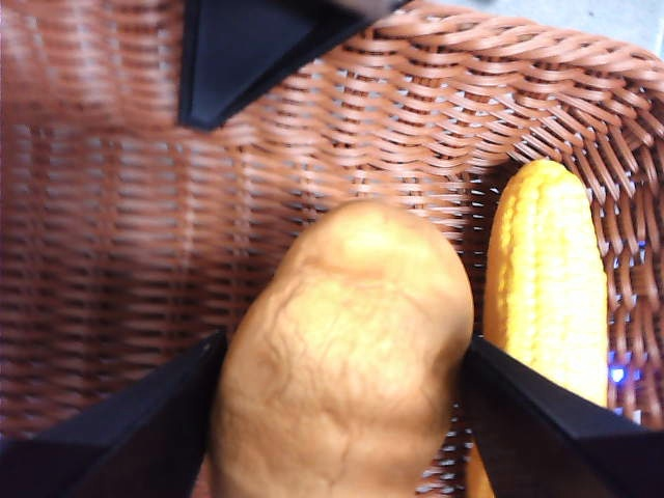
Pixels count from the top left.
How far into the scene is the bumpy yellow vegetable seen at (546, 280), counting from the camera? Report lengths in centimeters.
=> around 17.7 centimeters
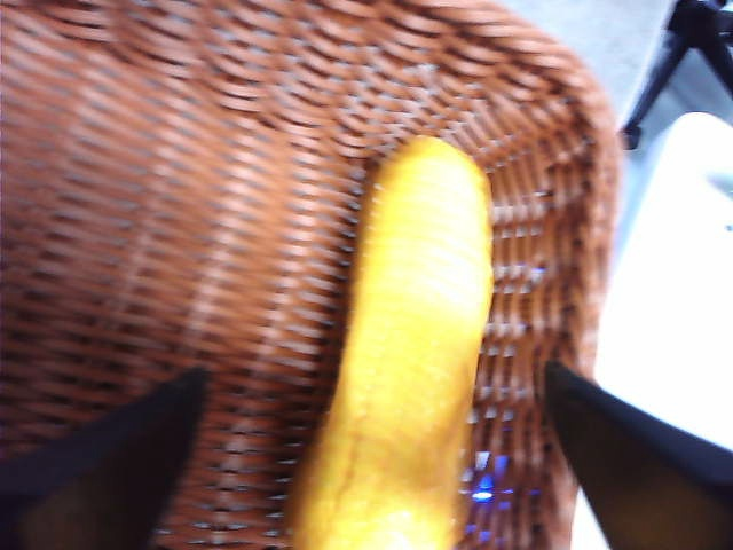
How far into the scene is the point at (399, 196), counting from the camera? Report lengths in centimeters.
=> around 14.7 centimeters
